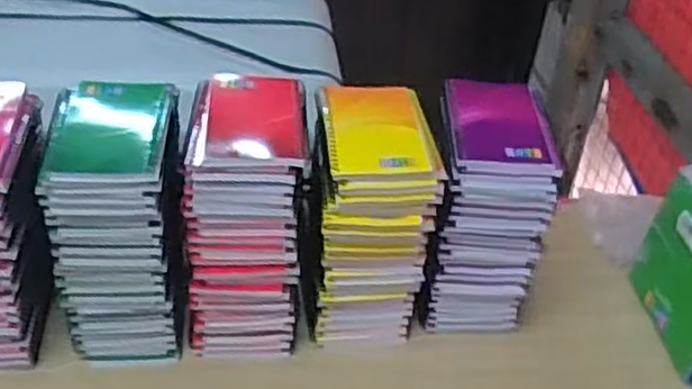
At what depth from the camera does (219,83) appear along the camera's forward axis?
2.343 feet

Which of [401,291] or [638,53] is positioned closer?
[401,291]

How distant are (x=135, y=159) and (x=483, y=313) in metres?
0.38

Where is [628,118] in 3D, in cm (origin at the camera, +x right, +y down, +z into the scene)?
(74.6, -20.0, 207.1)

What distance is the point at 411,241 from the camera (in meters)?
0.69

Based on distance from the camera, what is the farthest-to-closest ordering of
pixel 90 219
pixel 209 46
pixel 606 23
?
pixel 606 23, pixel 209 46, pixel 90 219

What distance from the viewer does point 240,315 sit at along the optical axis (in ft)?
2.40

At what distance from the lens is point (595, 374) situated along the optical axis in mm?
788

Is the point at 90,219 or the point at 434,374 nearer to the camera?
the point at 90,219

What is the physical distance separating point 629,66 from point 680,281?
1.31 m

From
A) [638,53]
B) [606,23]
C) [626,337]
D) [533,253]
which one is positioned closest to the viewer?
[533,253]

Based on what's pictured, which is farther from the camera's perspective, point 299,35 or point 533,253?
point 299,35

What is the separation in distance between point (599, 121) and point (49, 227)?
190.4 cm

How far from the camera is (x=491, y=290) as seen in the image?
764 millimetres

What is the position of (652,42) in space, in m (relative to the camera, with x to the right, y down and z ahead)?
(0.756, -0.376, 1.934)

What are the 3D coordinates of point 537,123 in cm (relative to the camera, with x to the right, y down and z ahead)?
(17.4, -6.5, 71.0)

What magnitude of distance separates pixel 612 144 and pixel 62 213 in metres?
1.84

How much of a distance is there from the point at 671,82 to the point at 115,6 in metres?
1.29

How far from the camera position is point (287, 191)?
0.65 meters

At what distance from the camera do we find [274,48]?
3.297 ft

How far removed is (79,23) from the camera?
3.299 feet

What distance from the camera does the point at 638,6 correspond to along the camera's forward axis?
1984 mm

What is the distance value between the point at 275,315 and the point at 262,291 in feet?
0.12
